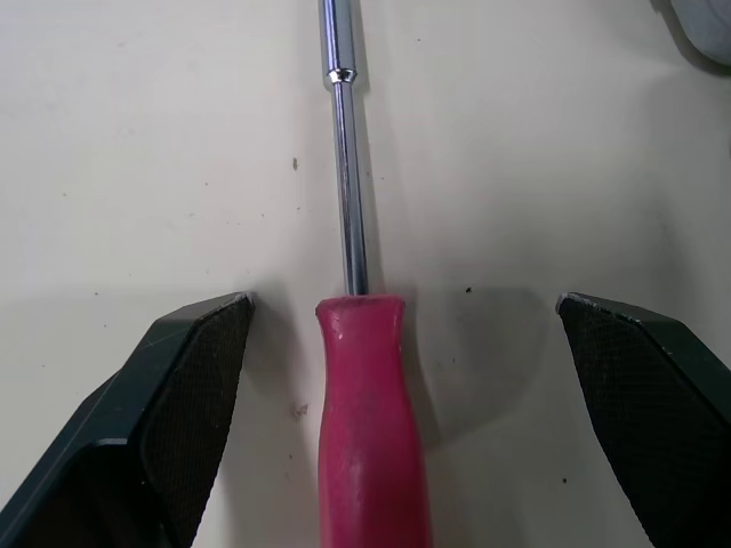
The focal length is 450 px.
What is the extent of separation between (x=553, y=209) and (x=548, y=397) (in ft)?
0.144

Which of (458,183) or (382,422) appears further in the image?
(458,183)

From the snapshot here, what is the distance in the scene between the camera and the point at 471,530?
89 millimetres

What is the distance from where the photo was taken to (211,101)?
109mm

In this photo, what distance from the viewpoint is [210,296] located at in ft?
0.325

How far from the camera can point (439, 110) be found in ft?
0.367

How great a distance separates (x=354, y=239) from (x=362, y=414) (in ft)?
0.129

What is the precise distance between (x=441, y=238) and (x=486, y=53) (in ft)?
0.173

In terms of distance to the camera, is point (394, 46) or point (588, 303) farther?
point (394, 46)

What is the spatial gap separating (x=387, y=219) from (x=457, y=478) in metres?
0.058

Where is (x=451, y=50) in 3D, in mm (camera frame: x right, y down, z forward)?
(22, -58, 116)

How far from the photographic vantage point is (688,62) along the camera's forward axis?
11.6cm

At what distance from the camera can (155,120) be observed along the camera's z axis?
0.108 m

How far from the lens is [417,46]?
0.380 feet

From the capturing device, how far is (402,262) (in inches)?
4.04

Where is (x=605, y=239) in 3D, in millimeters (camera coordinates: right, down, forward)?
(56, -8, 106)

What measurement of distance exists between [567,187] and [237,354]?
0.281 ft

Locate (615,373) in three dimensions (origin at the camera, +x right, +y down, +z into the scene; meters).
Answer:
(0.044, 0.018, 0.079)

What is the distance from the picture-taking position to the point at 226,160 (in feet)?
0.347

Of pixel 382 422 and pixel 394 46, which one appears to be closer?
pixel 382 422

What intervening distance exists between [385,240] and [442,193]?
0.018m
